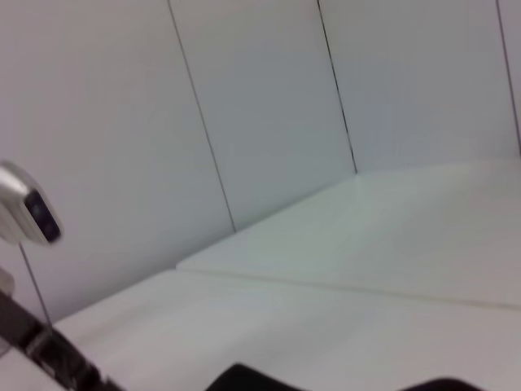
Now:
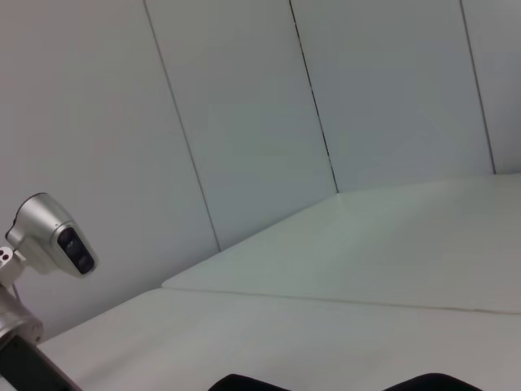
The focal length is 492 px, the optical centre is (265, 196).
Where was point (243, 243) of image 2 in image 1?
[258, 223]
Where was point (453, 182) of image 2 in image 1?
[478, 164]
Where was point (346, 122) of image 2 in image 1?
[366, 100]
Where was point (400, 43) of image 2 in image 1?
[426, 17]
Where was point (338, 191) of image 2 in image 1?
[356, 172]
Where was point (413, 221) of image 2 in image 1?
[434, 206]
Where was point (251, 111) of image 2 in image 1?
[268, 88]
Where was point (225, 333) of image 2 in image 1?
[237, 320]
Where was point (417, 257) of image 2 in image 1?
[438, 245]
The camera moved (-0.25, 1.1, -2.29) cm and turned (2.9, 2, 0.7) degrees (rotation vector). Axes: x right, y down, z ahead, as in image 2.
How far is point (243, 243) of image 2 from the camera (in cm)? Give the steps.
Same point in image 1: (258, 223)
Lens distortion: small
Without the rotation = (258, 223) rotated by (-2.9, -2, -0.7) degrees = (241, 248)
Parallax in y = 248 - 243 = 5 px, too small to triangulate
Depth: about 103.9 cm
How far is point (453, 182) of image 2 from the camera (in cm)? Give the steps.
Same point in image 1: (478, 164)
Lens distortion: small
Without the rotation = (478, 164) rotated by (-2.9, -2, -0.7) degrees = (457, 187)
Parallax in y = 187 - 182 = 5 px, too small to triangulate
Depth: about 103.5 cm
